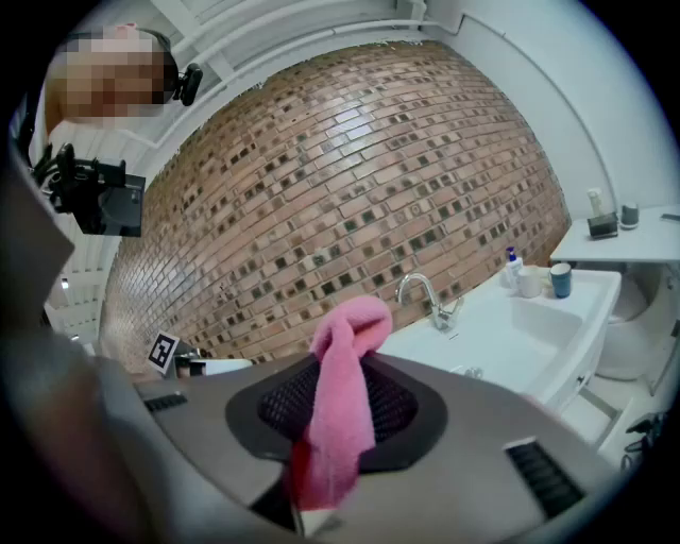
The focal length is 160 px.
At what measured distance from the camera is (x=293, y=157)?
2.020 ft

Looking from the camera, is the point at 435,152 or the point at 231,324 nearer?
the point at 435,152

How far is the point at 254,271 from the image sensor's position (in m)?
0.67

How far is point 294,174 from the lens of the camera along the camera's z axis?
0.62m

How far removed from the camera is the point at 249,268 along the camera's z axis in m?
0.67

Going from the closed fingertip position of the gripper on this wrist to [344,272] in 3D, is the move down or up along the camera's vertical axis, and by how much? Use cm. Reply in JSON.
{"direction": "up", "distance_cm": 4.4}

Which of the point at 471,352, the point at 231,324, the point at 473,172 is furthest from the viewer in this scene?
the point at 231,324

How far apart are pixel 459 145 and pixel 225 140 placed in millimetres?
1218

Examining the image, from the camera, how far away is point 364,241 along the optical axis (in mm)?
618

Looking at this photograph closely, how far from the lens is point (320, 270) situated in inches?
25.29

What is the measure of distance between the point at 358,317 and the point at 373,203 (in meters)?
0.59

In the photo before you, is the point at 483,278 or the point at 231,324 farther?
the point at 231,324

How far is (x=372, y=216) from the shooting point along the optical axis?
1.993 ft

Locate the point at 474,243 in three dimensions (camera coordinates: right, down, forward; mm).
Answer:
(585, -115, 577)

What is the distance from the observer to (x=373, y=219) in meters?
0.61

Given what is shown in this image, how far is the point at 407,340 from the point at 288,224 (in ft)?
2.23

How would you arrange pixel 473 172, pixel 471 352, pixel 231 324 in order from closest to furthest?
pixel 471 352, pixel 473 172, pixel 231 324

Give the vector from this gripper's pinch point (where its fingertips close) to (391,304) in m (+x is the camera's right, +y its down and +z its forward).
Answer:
(0.215, 0.086, 0.522)

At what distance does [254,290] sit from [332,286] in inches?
14.13

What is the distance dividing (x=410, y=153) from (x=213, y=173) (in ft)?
3.27

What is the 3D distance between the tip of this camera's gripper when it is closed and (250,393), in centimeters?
6.4

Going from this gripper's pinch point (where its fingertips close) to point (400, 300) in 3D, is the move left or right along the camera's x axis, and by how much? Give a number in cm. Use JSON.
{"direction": "right", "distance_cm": 21.4}

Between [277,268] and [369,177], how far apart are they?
0.53 metres

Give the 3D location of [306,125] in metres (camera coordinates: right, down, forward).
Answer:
(-0.159, -0.682, 0.599)

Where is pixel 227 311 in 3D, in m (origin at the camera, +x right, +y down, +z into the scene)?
(-0.566, 0.210, 0.701)

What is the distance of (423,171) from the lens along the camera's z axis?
57.2 cm

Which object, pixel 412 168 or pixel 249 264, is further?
pixel 249 264
